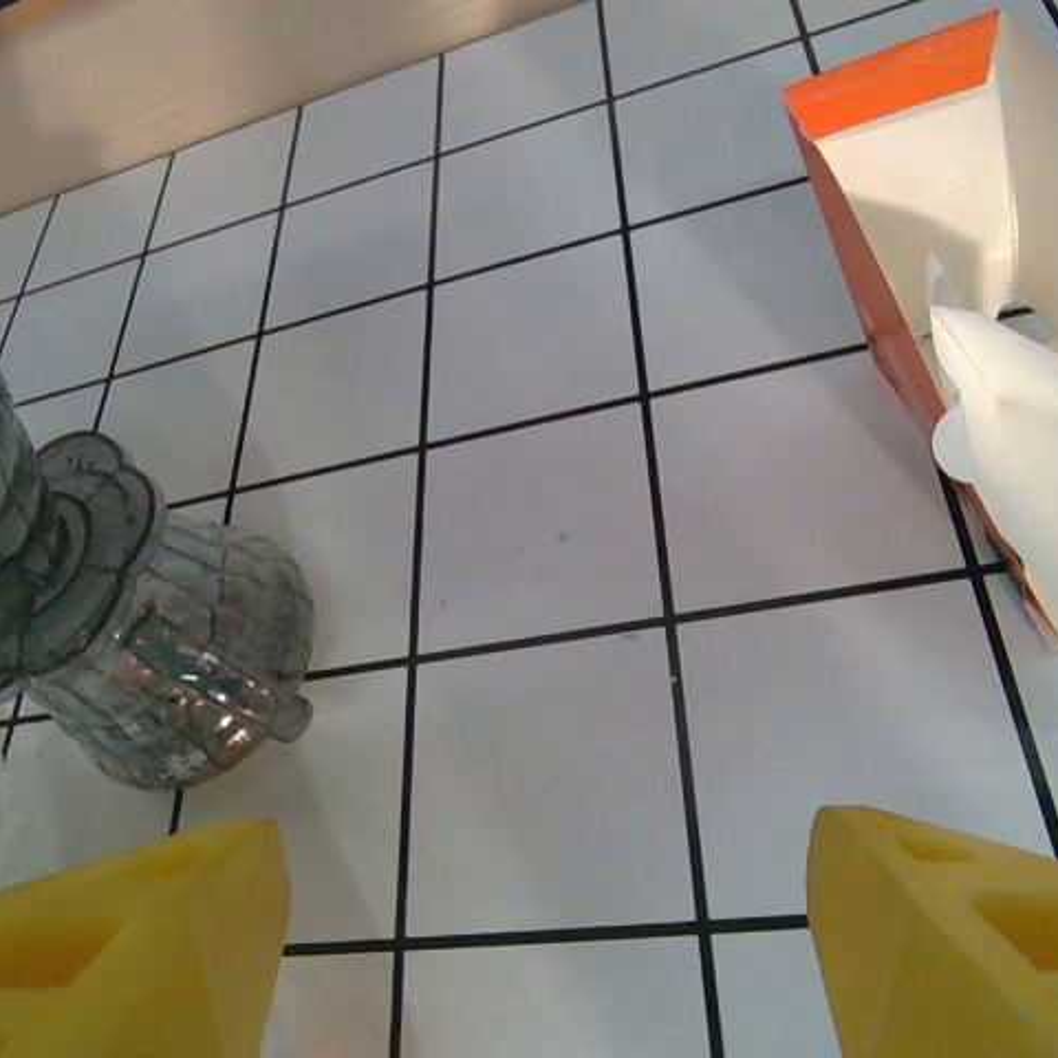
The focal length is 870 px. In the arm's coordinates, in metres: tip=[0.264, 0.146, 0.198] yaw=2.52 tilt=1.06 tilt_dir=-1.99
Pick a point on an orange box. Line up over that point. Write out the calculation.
Orange box: pixel (900, 177)
Spot straight below the gripper: (770, 996)
Error right in the picture ~ 0.081 m
Error up in the picture ~ 0.199 m
Picture right, in the arm's axes = (cos(yaw), sin(yaw)) = (cos(2.52), sin(2.52)) = (-0.813, 0.582)
Picture up, in the arm's axes = (-sin(yaw), cos(yaw)) = (-0.582, -0.813)
Move = error right * picture right + error up * picture up = 0.081 * (-0.813, 0.582) + 0.199 * (-0.582, -0.813) = (-0.182, -0.115) m
New position = tip + move = (0.264, 0.146) + (-0.182, -0.115) = (0.082, 0.031) m
Distance to move = sqrt((-0.182)**2 + (-0.115)**2) = 0.215 m
Lined up already (within 0.02 m)? 0.215 >= 0.02, so no
